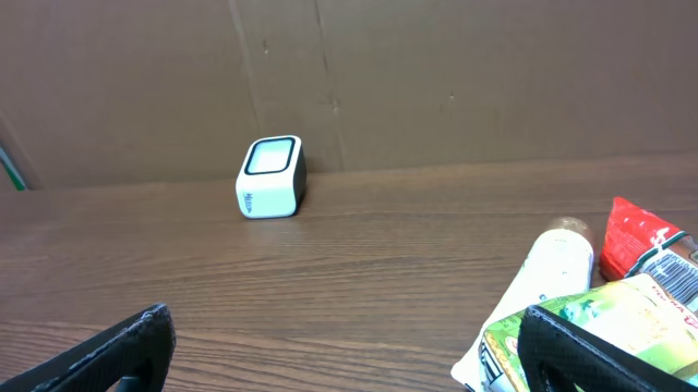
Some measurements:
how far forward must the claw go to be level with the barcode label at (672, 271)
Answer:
Something like 14.5 centimetres.
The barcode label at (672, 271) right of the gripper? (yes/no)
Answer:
yes
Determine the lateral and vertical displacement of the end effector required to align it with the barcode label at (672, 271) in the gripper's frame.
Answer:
Shift 24.4 centimetres right and 9.1 centimetres down.
